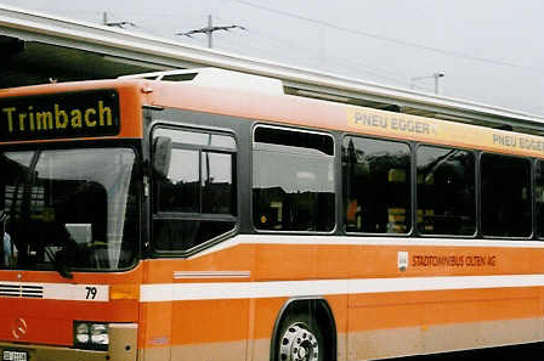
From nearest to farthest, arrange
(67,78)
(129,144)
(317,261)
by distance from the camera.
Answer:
1. (129,144)
2. (317,261)
3. (67,78)

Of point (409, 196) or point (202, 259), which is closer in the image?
point (202, 259)

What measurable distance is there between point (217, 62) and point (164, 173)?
15.4ft

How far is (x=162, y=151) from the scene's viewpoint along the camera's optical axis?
395 inches

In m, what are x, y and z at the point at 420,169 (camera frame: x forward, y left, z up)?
(13.34, -1.80, 0.13)

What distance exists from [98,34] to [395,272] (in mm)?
4419

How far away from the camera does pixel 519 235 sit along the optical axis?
1512 cm

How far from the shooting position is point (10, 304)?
1034cm

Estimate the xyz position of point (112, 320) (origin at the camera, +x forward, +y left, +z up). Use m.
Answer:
(9.70, 1.42, -1.24)

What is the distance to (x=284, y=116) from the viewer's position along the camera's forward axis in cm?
1147

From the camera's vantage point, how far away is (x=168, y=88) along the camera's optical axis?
10.2 m

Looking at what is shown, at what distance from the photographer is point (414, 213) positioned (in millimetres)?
13251

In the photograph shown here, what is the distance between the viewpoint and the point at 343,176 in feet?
39.8

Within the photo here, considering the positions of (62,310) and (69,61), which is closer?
(62,310)

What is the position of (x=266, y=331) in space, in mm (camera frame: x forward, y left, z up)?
(11023, 55, -1521)

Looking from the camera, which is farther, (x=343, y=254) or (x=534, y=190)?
(x=534, y=190)

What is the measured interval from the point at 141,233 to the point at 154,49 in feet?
11.5

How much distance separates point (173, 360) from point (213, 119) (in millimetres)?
2343

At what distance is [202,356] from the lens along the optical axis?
33.8 feet

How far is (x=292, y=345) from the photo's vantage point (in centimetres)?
1142

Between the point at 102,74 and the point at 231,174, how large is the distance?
4418mm

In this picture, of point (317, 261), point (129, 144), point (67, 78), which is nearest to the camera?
point (129, 144)

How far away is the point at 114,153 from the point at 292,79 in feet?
15.6
